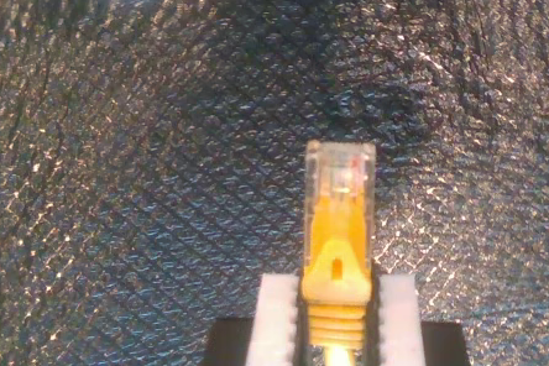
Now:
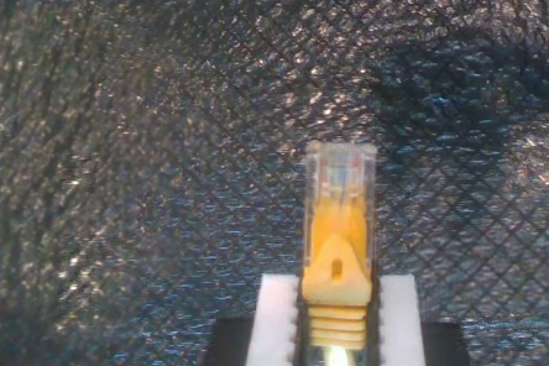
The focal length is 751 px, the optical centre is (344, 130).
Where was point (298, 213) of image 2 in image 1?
[272, 235]
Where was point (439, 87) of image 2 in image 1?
[391, 115]
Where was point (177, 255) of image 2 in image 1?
[162, 282]
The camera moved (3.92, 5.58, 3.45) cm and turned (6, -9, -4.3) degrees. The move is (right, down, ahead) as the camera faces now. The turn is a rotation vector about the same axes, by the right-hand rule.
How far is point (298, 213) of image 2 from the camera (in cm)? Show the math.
Same point in image 1: (272, 235)
Lens distortion: small
Without the rotation = (272, 235) rotated by (-6, 9, 4.3) degrees = (379, 315)
Disparity in y = 315 - 213 = 102 px
Pixels from centre = 315 - 130 = 185 px
Depth = (focal length * move down - pixels from centre * move ahead) / disparity = (751 * 5.58 - 185 * 3.45) / 102 = (4190.58 - 638.25) / 102 = 3552.33 / 102 = 34.8 cm
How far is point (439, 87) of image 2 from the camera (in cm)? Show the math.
Same point in image 1: (391, 115)
Lens distortion: small
Without the rotation = (391, 115) rotated by (-6, 9, 4.3) degrees = (510, 203)
Disparity in y = 203 - 87 = 116 px
Pixels from centre = 203 - 130 = 73 px
Depth = (focal length * move down - pixels from centre * move ahead) / disparity = (751 * 5.58 - 73 * 3.45) / 116 = (4190.58 - 251.85) / 116 = 3938.73 / 116 = 34.0 cm
